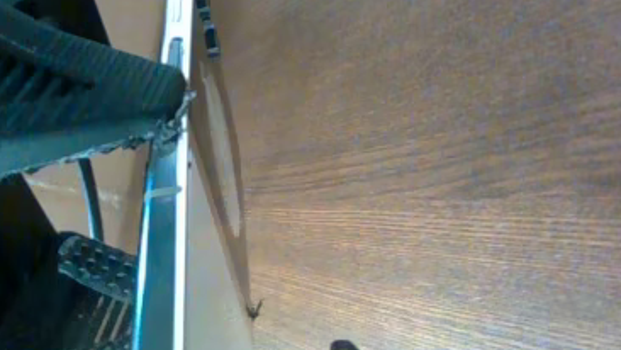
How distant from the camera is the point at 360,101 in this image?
1.237ft

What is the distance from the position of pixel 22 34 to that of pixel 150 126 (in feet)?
0.12

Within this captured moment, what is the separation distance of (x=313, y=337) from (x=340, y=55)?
7.90 inches

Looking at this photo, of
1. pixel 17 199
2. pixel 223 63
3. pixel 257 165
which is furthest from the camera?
pixel 223 63

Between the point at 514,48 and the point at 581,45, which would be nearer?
the point at 581,45

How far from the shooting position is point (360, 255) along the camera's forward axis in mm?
346

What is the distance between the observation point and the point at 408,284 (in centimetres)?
30.9

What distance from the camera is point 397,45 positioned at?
0.36 metres

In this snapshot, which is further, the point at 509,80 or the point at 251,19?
the point at 251,19

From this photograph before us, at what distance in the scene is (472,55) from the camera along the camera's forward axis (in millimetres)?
303

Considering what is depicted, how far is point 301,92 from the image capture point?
0.45 metres

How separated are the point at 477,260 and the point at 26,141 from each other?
0.23 m

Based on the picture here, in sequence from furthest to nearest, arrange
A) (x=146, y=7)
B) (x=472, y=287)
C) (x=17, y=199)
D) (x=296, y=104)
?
(x=146, y=7), (x=296, y=104), (x=472, y=287), (x=17, y=199)

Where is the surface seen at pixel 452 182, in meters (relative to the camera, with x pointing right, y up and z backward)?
(0.073, -0.004, -0.298)

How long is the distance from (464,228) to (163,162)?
21.1cm

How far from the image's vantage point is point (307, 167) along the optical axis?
0.42m

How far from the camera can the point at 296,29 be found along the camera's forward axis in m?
0.47

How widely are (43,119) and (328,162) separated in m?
0.31

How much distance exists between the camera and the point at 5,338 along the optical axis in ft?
0.50

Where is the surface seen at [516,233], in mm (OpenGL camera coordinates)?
(92, -26, -261)

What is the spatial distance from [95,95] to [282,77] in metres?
0.39

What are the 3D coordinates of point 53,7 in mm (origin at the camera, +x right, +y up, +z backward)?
(-84, 55, -171)

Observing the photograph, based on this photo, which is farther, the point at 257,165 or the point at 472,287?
the point at 257,165
